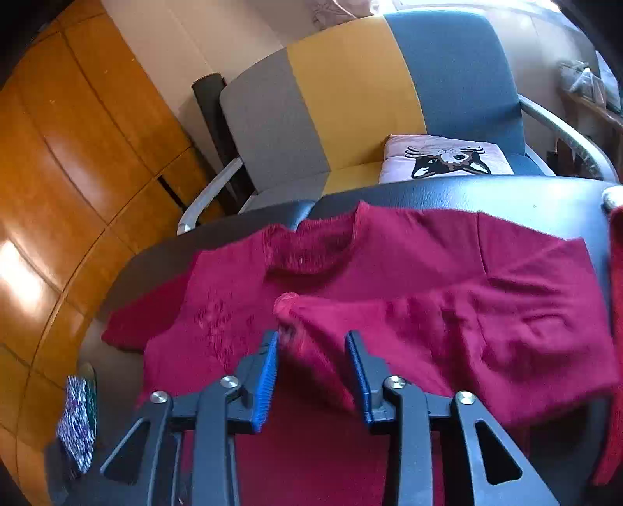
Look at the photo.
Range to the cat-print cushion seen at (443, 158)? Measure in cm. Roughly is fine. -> 52
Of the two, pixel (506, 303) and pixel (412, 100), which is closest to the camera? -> pixel (506, 303)
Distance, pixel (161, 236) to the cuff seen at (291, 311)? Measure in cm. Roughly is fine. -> 123
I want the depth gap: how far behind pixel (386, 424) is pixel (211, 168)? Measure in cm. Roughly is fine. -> 129
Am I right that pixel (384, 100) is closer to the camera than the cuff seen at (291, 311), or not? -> No
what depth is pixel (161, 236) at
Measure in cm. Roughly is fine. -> 108
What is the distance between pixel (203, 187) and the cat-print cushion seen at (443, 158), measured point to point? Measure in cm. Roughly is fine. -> 131
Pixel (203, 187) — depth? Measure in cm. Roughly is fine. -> 131
